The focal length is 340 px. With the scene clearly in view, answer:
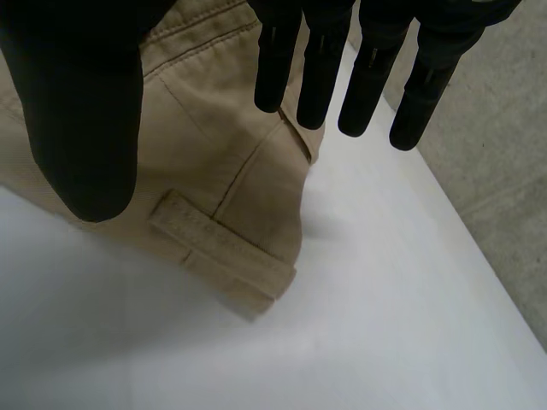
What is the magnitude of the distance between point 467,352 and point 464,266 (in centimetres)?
16.1

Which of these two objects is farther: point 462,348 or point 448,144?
point 448,144

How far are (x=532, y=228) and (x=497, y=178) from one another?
88 mm

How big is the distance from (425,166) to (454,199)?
0.07 m

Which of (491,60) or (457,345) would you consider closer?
(457,345)

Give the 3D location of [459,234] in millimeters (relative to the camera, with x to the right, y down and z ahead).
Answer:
(273, 47, 484)

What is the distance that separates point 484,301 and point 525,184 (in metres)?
0.22

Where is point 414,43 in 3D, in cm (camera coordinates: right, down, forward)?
(28.5, -31.3, 65.9)

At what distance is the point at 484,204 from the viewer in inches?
20.85

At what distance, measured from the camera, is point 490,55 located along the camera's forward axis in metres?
0.56

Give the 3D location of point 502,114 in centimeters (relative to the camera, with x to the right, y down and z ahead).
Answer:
(36.8, -13.9, 53.0)

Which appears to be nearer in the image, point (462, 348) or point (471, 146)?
point (462, 348)

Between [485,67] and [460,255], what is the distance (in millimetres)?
342

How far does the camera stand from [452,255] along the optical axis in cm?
40.7

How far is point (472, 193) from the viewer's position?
21.48 inches

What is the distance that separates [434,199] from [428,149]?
0.14 meters

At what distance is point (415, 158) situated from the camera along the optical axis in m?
0.57

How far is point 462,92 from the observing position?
1.905 ft

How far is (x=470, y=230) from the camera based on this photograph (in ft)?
1.76

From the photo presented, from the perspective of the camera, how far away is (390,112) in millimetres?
637

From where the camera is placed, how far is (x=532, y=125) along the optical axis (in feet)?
1.64
